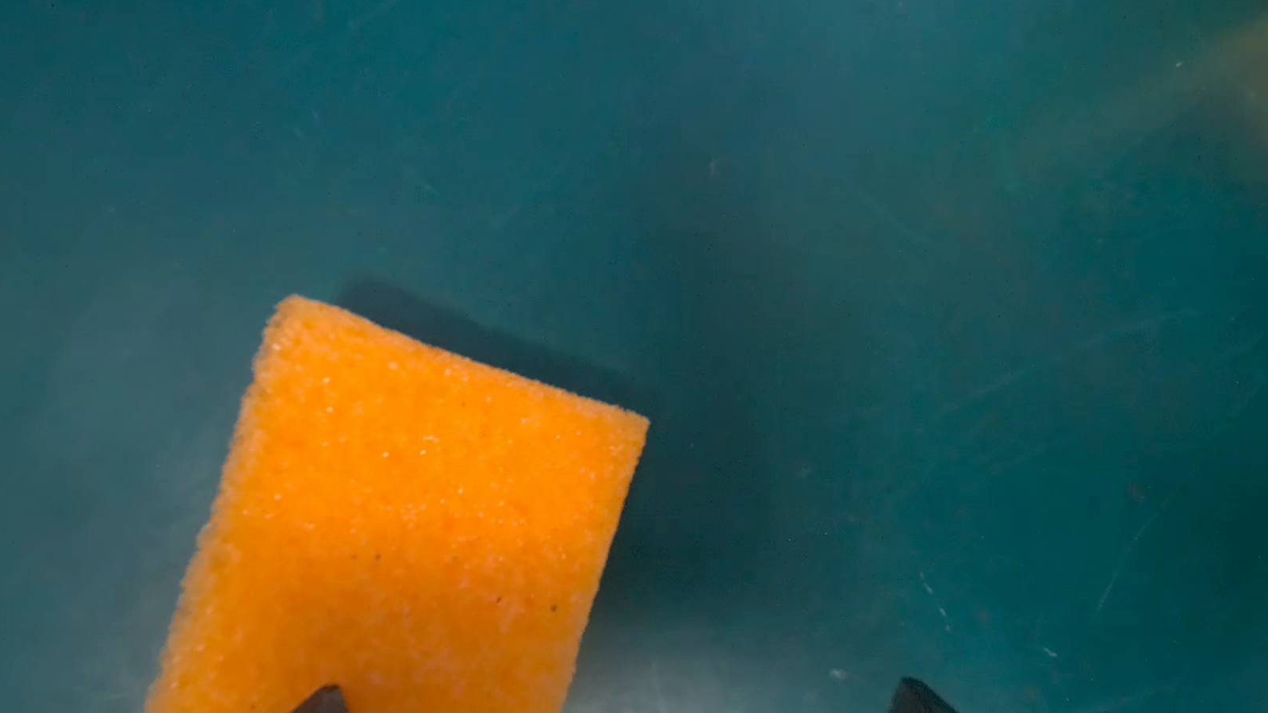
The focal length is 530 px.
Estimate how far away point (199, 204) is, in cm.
10.8
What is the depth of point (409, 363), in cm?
11.1
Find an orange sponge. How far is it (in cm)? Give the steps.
Pixel: (395, 569)
Edges: (194, 558), (569, 680)
Size in the image = sqrt((569 - 194)^2 + (680 - 558)^2) = 394 px
Actual size: about 7.9 cm
Distance from the camera = focal length * actual size / size in the image = 530 * 7.9 / 394 = 10.6 cm
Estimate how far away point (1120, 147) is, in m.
0.147
